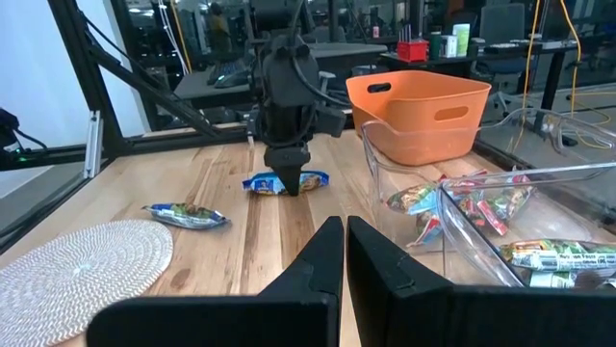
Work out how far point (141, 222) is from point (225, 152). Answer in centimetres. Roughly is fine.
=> approx. 28 centimetres
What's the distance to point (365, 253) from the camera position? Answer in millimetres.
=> approx. 76 millimetres
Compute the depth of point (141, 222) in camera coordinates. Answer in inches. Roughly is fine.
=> approx. 17 inches
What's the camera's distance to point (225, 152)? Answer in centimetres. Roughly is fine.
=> approx. 68 centimetres
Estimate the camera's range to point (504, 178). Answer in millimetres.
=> approx. 399 millimetres
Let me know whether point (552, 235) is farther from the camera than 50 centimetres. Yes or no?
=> no
